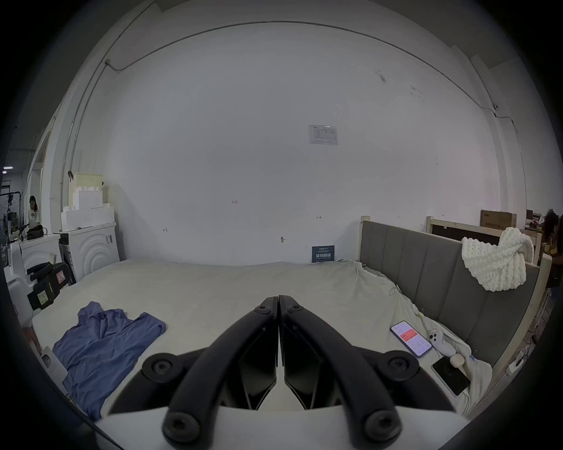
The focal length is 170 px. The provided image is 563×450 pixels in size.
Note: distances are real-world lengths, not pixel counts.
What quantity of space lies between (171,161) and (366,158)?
5.205 feet

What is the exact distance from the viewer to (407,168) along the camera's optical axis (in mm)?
1166

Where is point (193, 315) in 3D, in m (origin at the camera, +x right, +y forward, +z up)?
(-0.351, 0.543, -0.360)

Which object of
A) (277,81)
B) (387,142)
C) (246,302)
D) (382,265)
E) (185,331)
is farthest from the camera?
(387,142)

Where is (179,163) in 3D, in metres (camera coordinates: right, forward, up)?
(-0.820, 1.117, 0.503)

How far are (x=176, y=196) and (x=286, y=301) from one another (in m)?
1.380

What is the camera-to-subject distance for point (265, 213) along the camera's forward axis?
1.187 metres

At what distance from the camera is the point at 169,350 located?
34.2cm

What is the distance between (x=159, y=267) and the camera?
3.258 ft

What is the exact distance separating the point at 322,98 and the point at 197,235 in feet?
4.889

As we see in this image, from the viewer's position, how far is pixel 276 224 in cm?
119.8

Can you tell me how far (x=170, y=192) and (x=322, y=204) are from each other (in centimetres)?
120.3

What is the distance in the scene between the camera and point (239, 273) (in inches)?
39.32

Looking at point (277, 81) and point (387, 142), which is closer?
point (277, 81)

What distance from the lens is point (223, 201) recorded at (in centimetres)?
116.7

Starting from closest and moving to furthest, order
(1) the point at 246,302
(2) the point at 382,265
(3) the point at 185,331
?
(3) the point at 185,331 → (1) the point at 246,302 → (2) the point at 382,265

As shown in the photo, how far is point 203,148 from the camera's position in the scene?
111.1 cm

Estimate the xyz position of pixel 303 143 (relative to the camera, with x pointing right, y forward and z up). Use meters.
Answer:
(0.156, 1.131, 0.608)

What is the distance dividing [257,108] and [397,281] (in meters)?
1.472

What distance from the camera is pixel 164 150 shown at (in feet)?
3.590

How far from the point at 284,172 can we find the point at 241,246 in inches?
24.68

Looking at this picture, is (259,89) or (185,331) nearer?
(185,331)

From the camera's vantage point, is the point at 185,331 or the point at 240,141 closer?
the point at 185,331
